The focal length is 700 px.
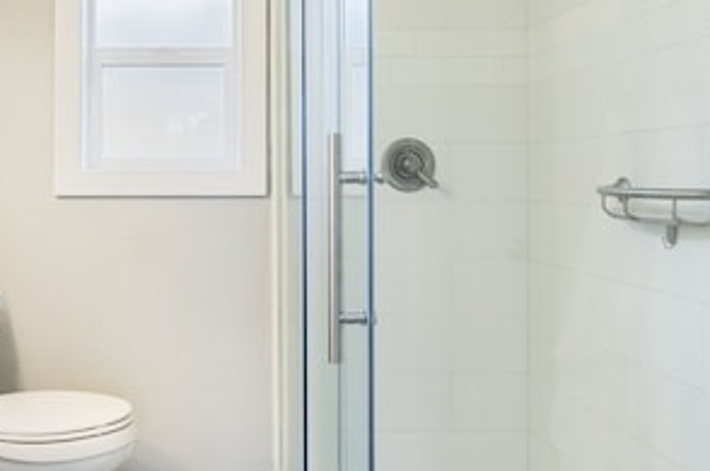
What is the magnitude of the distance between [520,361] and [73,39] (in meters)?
1.83

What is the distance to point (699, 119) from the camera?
180cm

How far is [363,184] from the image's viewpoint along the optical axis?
1.48m

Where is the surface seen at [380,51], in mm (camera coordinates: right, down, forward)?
(63, -548, 2092)

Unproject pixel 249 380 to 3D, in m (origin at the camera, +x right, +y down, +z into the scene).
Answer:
(-0.39, 0.51, 2.49)

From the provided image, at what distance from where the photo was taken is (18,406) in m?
1.96

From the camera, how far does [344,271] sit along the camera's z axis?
1.58 m

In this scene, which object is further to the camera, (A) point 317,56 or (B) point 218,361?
(B) point 218,361

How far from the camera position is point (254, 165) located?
95.7 inches

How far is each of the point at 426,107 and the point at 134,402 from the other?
4.63ft

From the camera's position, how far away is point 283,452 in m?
2.46

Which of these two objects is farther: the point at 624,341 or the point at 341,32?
the point at 624,341

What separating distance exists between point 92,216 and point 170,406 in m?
0.73

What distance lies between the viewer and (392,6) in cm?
210

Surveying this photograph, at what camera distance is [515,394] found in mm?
2384

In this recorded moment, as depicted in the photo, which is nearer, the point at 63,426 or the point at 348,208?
the point at 348,208

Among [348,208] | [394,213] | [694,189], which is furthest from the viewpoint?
[394,213]

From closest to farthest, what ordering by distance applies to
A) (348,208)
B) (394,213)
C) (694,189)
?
(348,208) < (694,189) < (394,213)

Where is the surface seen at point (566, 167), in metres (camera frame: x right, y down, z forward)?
(0.60, -0.21, 2.22)

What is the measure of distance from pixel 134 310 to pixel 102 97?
780 mm

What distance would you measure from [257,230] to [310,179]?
0.58 m

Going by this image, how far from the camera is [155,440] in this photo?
2.43 meters

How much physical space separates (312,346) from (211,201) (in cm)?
70
